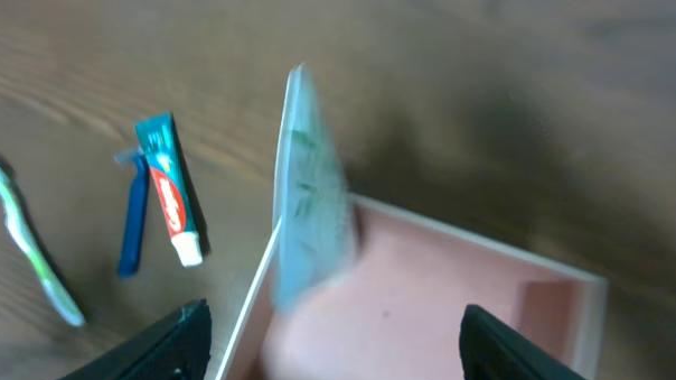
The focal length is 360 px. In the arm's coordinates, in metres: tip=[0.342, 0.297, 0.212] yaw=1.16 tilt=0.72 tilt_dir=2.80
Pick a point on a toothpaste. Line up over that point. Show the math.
Toothpaste: at (153, 129)
Going straight down, the gripper lands at: (348, 317)
Gap right in the image: about -0.178 m
Gap up in the image: about 0.163 m
Image right, in the arm's axes = (cos(yaw), sin(yaw)) = (cos(1.16), sin(1.16)) = (0.399, 0.917)
Image up, in the arm's axes = (-sin(yaw), cos(yaw)) = (-0.917, 0.399)
Move = gap right * image right + gap up * image up = -0.178 * (0.399, 0.917) + 0.163 * (-0.917, 0.399) = (-0.220, -0.098) m
Goal = tip + move = (0.342, 0.297) + (-0.220, -0.098) = (0.122, 0.199) m
Length of the move = sqrt((-0.220)^2 + (-0.098)^2) = 0.241 m
Lined up already (within 0.02 m)? 0.241 >= 0.02, so no
